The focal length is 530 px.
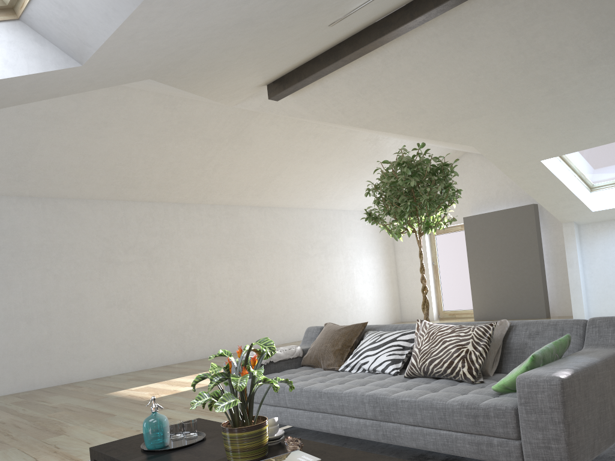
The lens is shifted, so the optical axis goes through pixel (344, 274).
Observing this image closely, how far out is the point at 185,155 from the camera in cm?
817

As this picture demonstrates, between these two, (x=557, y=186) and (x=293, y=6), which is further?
(x=557, y=186)

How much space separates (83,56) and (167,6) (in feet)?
2.30

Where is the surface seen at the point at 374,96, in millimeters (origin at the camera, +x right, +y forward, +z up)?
(380, 6745, 2251)

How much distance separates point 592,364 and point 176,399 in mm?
4420

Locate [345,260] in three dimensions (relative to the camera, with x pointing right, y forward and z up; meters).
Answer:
(0.03, 12.12, 0.33)

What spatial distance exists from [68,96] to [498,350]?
5.83 metres

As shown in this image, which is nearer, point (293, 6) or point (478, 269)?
point (293, 6)

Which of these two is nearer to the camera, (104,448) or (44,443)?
(104,448)

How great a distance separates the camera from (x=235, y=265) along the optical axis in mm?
10065

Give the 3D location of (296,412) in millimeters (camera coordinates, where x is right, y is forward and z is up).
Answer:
(-295, 3320, -856)

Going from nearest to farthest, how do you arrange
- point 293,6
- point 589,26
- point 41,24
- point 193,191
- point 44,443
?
1. point 41,24
2. point 293,6
3. point 44,443
4. point 589,26
5. point 193,191

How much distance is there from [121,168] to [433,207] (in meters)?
5.72

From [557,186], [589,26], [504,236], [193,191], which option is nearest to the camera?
[589,26]

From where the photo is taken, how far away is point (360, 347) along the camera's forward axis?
143 inches

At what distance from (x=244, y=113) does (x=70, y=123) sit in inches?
90.4

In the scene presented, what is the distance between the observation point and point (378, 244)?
12960 millimetres

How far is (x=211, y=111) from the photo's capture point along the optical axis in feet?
24.4

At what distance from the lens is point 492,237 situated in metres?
11.1

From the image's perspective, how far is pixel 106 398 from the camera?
6.15m

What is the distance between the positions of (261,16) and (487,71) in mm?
3191

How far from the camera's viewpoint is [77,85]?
3.60 metres

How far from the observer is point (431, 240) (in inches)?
503
